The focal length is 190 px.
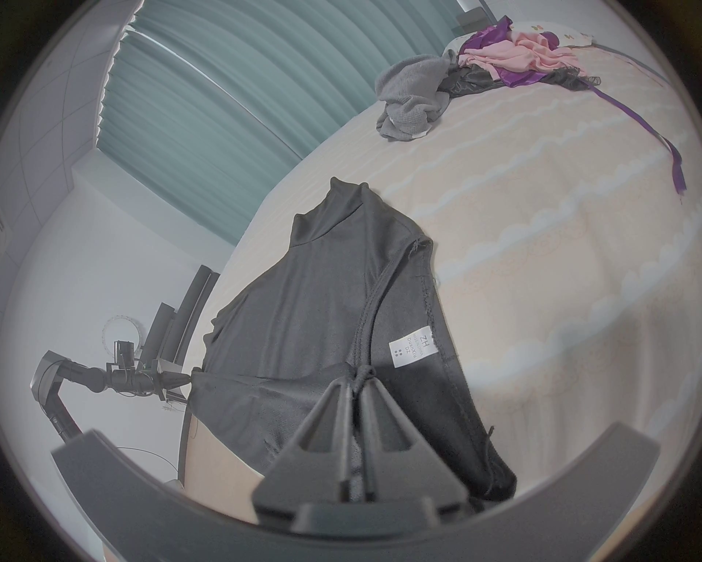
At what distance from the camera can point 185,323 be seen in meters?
1.624

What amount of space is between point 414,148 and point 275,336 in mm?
347

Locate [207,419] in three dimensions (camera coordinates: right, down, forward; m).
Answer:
(-0.260, 0.250, 0.241)

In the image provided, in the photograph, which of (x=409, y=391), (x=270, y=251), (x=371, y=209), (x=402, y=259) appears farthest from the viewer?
(x=270, y=251)

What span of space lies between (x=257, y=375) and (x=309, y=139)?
5.602 ft

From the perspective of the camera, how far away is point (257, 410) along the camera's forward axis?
17.5cm

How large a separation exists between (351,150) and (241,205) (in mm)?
1966

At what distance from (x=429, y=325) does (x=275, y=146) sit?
187.0 cm

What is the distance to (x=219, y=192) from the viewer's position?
173.6 cm

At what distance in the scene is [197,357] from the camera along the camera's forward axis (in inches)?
20.26

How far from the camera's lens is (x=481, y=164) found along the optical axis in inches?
6.14

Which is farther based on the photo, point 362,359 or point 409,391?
point 362,359

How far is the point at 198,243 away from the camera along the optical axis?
1.914 m

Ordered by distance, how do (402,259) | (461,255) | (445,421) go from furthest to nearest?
1. (402,259)
2. (461,255)
3. (445,421)

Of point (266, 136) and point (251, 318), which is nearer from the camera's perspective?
point (251, 318)

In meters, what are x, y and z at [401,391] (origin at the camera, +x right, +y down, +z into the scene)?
(0.033, 0.072, 0.111)

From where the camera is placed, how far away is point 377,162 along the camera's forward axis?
0.311m

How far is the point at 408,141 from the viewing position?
0.926ft

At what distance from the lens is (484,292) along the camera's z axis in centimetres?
11.0

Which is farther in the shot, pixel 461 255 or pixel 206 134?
pixel 206 134

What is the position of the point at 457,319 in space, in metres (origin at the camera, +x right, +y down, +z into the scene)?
(0.071, 0.026, 0.114)

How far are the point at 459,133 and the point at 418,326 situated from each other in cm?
27.3

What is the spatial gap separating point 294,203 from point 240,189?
67.73 inches
